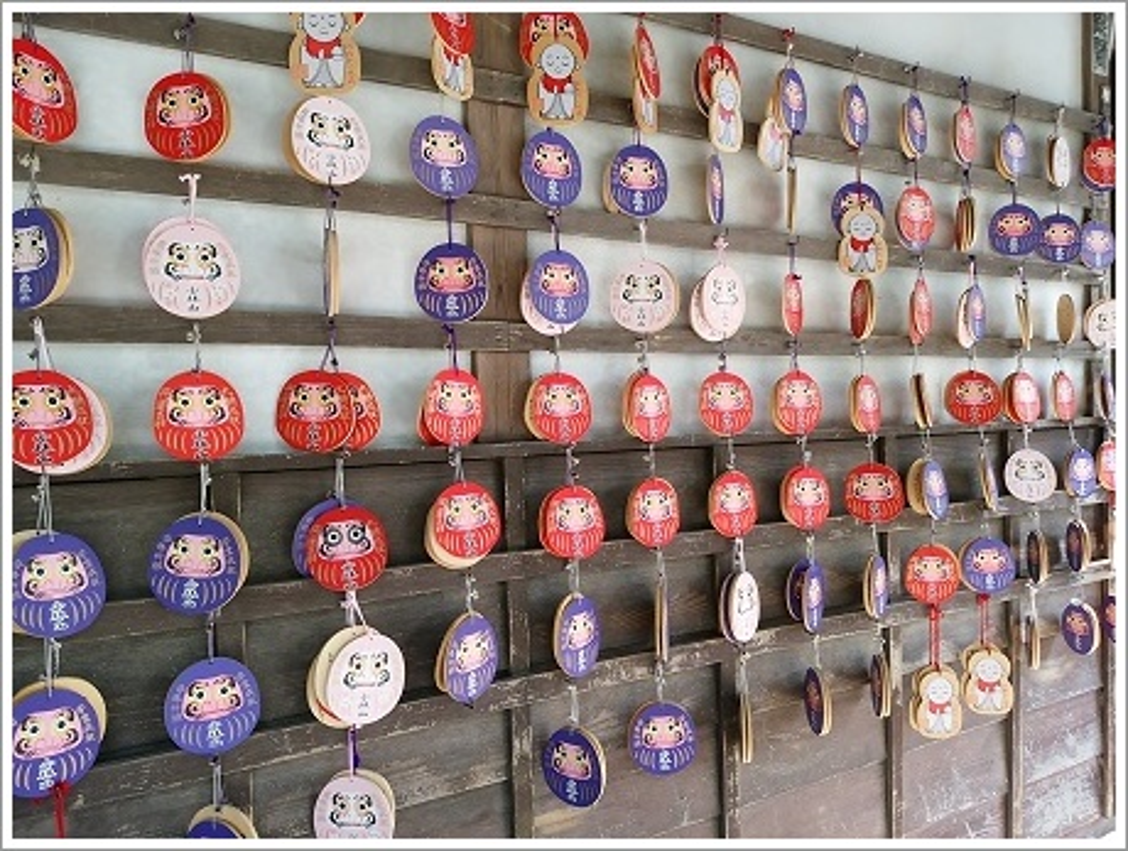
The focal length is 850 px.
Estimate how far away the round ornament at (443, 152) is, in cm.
96.7
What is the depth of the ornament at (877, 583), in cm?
131.9
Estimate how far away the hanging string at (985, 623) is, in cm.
145.4
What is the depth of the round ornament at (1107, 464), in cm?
159.4
